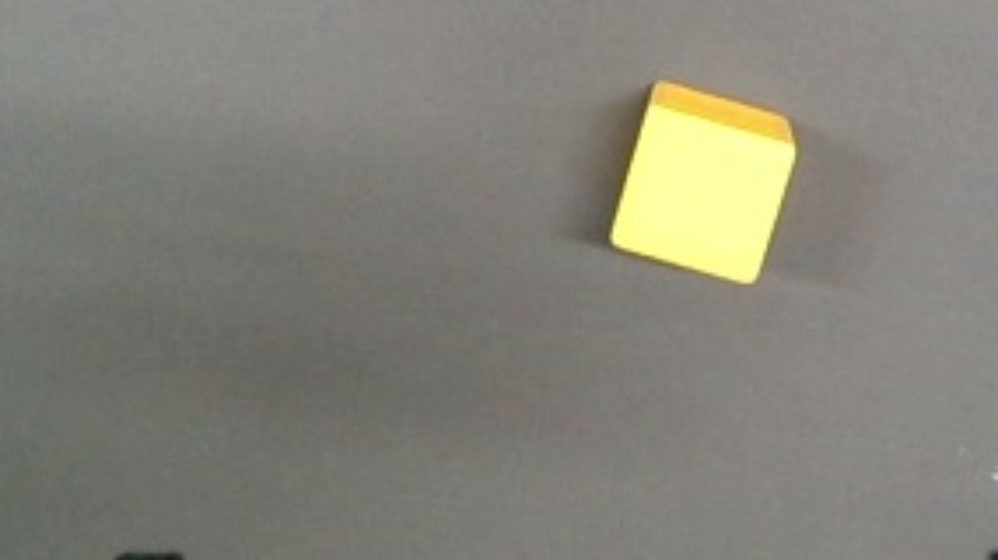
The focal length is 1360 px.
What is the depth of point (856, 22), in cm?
48.3
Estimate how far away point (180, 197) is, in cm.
50.4
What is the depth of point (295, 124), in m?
0.497
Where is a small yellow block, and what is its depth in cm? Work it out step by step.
Pixel: (705, 183)
Edge pixels: (631, 162), (779, 204)
Size in pixels = sqrt((779 - 631)**2 + (204 - 162)**2) = 154 px
Actual size ~ 5.0 cm
Depth = focal length * actual size / size in pixels = 1360 * 5.0 / 154 = 44.2 cm
